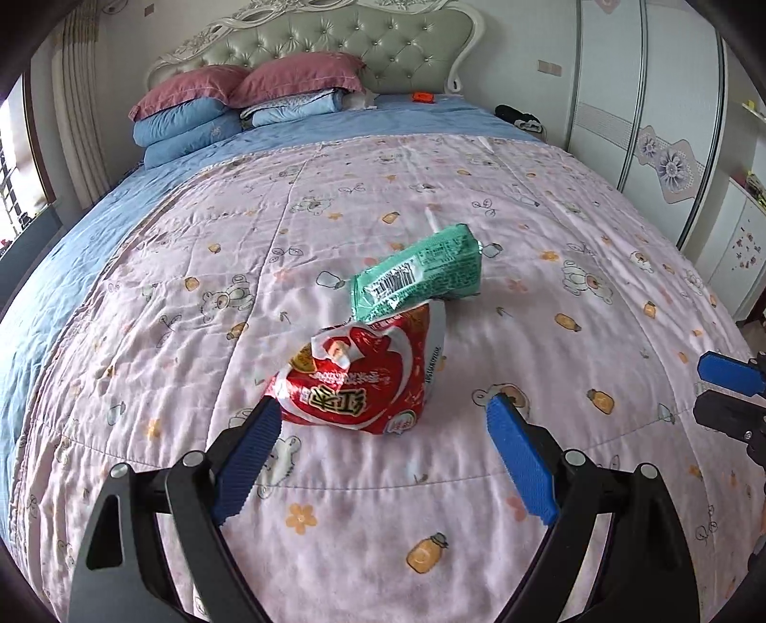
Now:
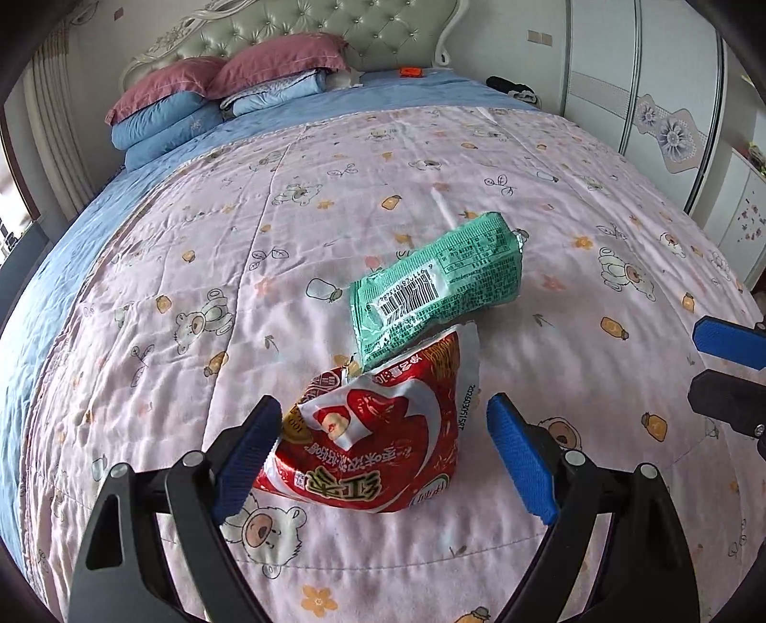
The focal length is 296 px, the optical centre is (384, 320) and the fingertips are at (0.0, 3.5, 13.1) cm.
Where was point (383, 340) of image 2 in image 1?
[373, 312]
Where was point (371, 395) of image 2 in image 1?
[366, 331]
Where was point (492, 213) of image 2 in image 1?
[461, 225]
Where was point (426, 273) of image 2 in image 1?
[408, 265]
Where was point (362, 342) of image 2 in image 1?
[357, 316]
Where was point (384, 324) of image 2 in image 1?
[374, 301]
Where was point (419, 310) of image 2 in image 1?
[401, 291]
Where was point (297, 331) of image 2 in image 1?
[306, 309]
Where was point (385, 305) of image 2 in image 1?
[376, 289]
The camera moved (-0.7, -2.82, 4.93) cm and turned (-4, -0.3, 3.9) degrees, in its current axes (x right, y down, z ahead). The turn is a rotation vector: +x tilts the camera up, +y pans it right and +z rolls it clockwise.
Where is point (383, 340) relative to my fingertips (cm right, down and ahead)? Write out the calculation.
Same point in image 1: (373, 312)
Lens distortion: small
Without the rotation = (373, 312) rotated by (4, 0.3, -3.9) degrees = (373, 292)
Shift in y = 292 - 340 = -48 px
Pixels from centre = 292 - 320 = -28 px
Depth = (focal length · move down - pixels from centre · move ahead) / shift = (296 · (-2.82) - (-28) · 4.93) / (-48) = (-834.72 - (-138.04)) / (-48) = -696.68 / (-48) = 14.5 cm
Right of the camera = (x - centre x) · depth / focal length = (383 - 384) · 14.5 / 296 = 0.0 cm
Down from the camera = (y - centre y) · depth / focal length = (340 - 320) · 14.5 / 296 = 1.0 cm
From the fingertips = (right, down, depth) - fingertips = (0.0, 1.0, 14.5) - (0.0, 3.5, 13.1) = (0.0, -2.5, 1.4) cm
Between the fingers? no
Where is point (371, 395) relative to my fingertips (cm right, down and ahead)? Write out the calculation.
Same point in image 1: (366, 331)
Lens distortion: small
Without the rotation = (366, 331) rotated by (4, 0.3, -3.9) degrees = (368, 311)
Shift in y = 311 - 395 = -84 px
Pixels from centre = 311 - 320 = -9 px
Depth = (focal length · move down - pixels from centre · move ahead) / shift = (296 · (-2.82) - (-9) · 4.93) / (-84) = (-834.72 - (-44.37)) / (-84) = -790.35 / (-84) = 9.4 cm
Right of the camera = (x - centre x) · depth / focal length = (371 - 384) · 9.4 / 296 = -0.4 cm
Down from the camera = (y - centre y) · depth / focal length = (395 - 320) · 9.4 / 296 = 2.4 cm
From the fingertips = (right, down, depth) - fingertips = (-0.4, 2.4, 9.4) - (0.0, 3.5, 13.1) = (-0.4, -1.1, -3.7) cm
Between the fingers? no
